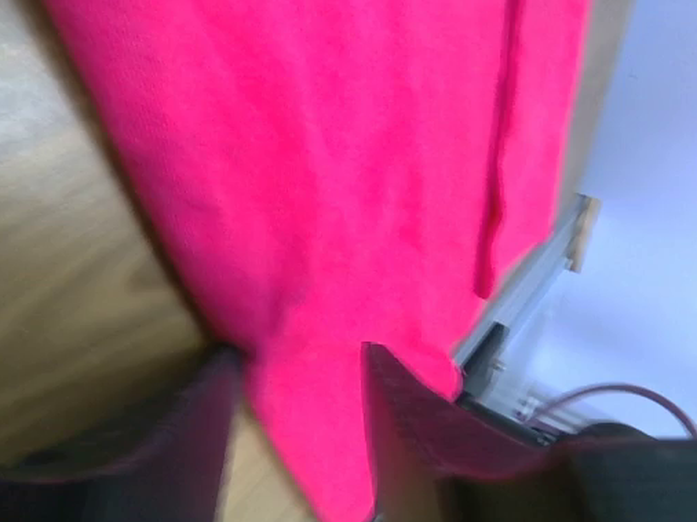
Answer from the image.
closest to lens, the point at column 678, row 150 or the point at column 153, row 307	the point at column 153, row 307
the point at column 606, row 218 camera depth	56.0 centimeters
which nearer the point at column 54, row 400 or the point at column 387, row 261	the point at column 54, row 400
d(the point at column 153, row 307, the point at column 678, row 150)	50.9 centimeters
